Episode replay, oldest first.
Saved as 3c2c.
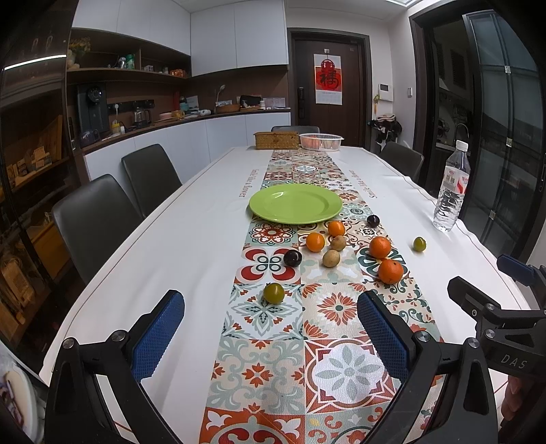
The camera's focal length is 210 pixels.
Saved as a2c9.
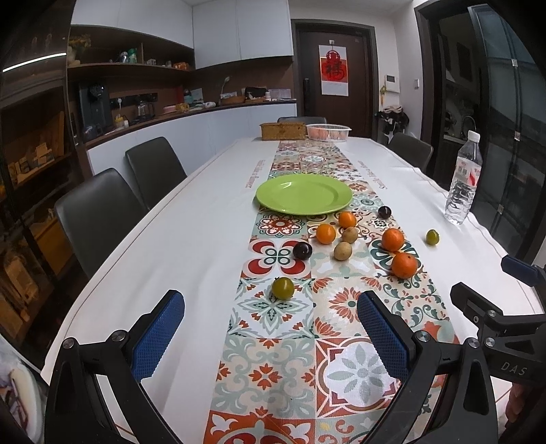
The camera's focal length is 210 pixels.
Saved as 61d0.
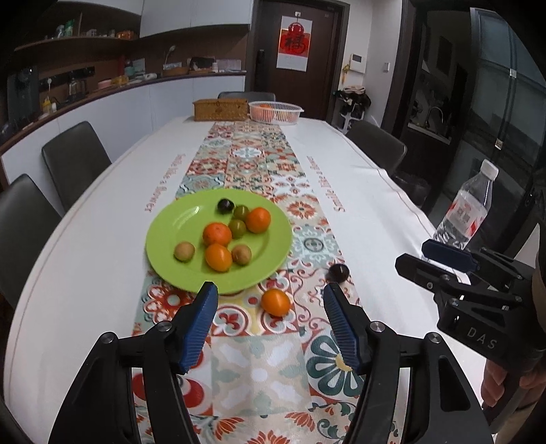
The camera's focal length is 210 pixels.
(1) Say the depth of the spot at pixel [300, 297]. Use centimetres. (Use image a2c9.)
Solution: The depth is 25.5 centimeters.
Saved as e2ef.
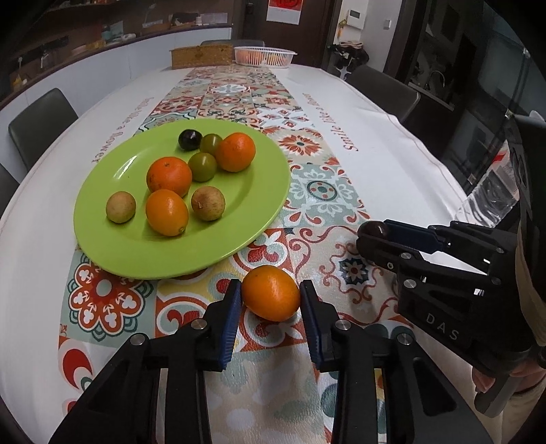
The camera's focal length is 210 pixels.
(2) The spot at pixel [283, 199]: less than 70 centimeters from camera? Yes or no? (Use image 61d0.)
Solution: Yes
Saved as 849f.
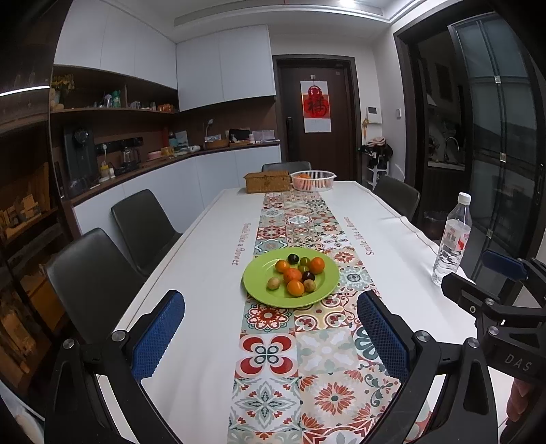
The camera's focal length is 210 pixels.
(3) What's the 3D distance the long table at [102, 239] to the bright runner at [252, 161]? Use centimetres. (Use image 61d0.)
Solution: They're about 40.8 centimeters apart.
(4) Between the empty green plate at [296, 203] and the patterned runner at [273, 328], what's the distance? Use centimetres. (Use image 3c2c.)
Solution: roughly 34.0 centimeters
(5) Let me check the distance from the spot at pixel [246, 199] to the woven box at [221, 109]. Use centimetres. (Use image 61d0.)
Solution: ~71.3 centimeters
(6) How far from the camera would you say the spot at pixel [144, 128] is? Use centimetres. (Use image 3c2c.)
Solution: Maybe 103.9 centimeters.
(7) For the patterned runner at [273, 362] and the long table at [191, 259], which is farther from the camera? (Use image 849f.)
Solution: The long table, by depth.
